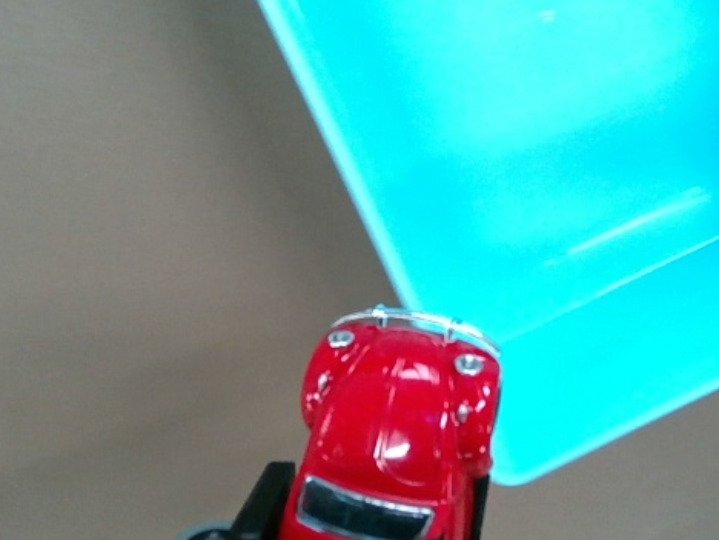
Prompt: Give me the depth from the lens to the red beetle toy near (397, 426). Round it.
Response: 0.12 m

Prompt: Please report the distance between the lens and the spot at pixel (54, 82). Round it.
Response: 0.28 m

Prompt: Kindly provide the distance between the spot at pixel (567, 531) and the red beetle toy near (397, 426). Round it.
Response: 0.33 m

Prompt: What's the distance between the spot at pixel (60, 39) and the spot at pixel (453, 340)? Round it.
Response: 0.24 m

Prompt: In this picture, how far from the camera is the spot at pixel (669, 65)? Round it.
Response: 0.30 m

